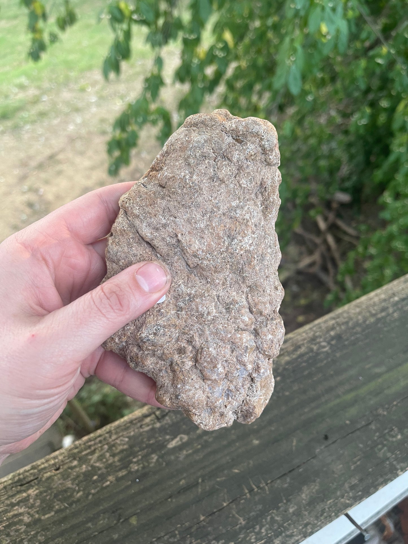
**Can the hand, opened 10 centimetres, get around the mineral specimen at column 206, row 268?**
yes

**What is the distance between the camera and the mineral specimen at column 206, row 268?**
31.6 centimetres

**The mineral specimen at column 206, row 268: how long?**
16.0 centimetres

